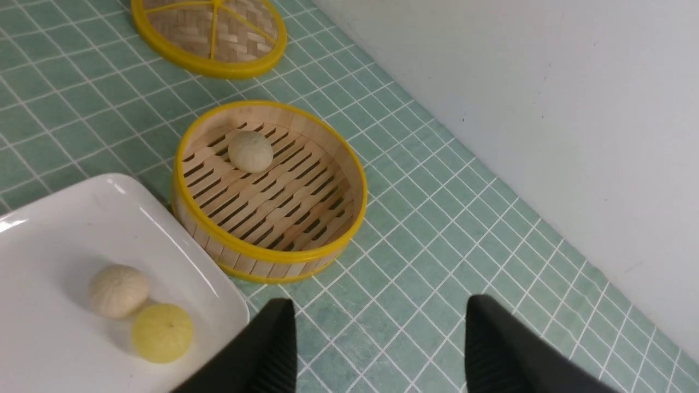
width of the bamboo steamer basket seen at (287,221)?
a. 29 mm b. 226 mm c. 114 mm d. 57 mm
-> b
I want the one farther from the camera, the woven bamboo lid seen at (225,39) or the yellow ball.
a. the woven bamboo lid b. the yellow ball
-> a
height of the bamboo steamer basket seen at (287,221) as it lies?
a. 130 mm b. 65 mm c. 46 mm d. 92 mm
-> b
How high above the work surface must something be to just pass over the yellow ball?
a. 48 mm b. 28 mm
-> a
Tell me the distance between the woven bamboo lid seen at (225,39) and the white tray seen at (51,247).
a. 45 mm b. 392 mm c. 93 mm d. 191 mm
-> b
